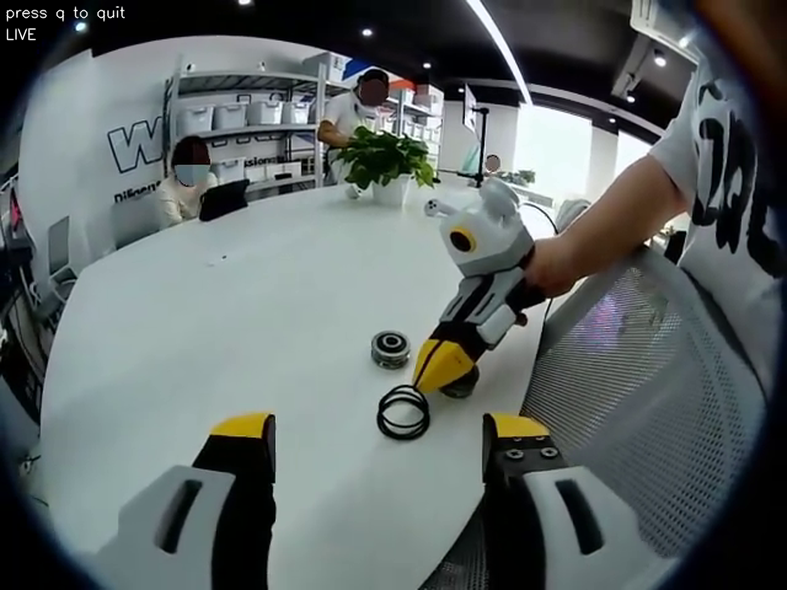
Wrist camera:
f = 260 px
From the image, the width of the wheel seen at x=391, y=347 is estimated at 4.1 centimeters.
